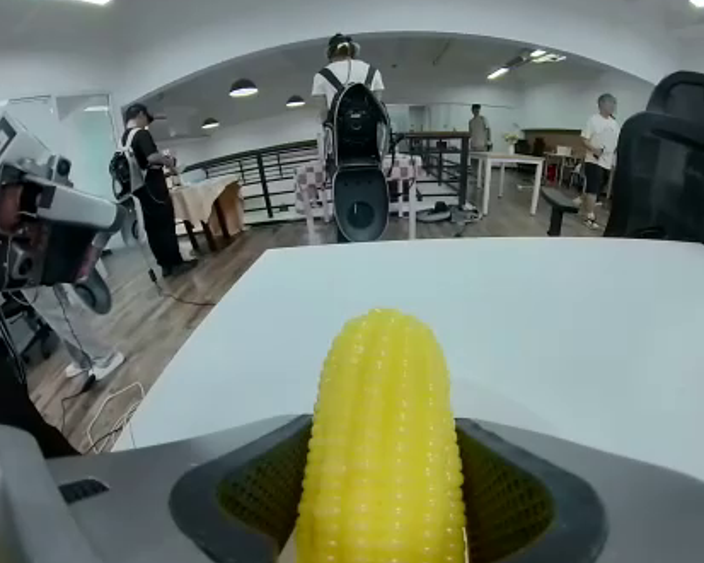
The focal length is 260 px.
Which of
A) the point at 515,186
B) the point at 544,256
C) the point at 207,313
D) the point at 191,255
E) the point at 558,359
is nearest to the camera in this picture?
the point at 558,359

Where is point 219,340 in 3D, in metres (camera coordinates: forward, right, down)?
(0.214, -0.117, 0.050)

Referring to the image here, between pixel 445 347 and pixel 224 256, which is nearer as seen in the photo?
pixel 445 347

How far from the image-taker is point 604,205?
10.195ft

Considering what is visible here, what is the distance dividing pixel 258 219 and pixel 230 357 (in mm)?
3564

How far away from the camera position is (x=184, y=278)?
2.248 meters

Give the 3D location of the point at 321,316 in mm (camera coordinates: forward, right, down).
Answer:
(230, -28, 31)

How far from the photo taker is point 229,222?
10.116 ft

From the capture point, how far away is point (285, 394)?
0.517ft

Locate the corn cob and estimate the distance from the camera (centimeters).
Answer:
[375,495], 5.7 centimeters

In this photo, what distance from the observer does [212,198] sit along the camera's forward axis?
2.391 m

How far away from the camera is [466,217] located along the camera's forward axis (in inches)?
104.24

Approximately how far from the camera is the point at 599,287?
21.2cm

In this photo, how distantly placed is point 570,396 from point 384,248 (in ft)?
0.919

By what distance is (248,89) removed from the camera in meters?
4.051

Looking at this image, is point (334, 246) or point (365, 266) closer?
point (365, 266)

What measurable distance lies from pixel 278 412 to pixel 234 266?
2.422 m

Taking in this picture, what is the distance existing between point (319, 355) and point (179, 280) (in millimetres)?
2587
